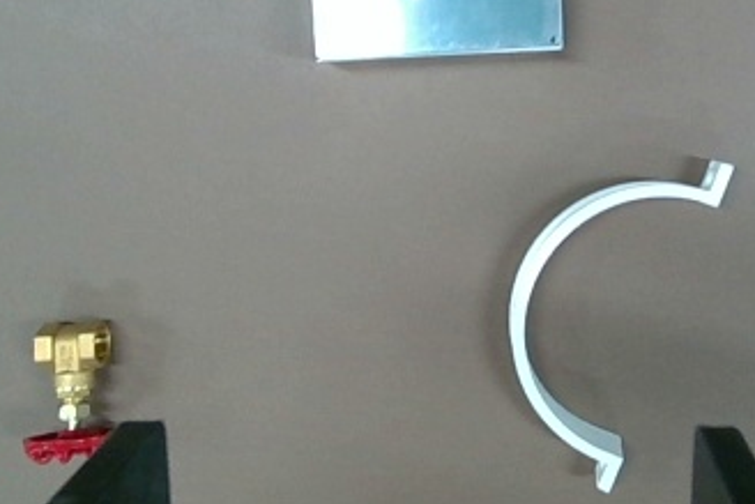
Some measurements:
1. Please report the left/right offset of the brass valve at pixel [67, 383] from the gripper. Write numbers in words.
left: nine inches
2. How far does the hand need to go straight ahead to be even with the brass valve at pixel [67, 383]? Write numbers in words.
thirteen inches
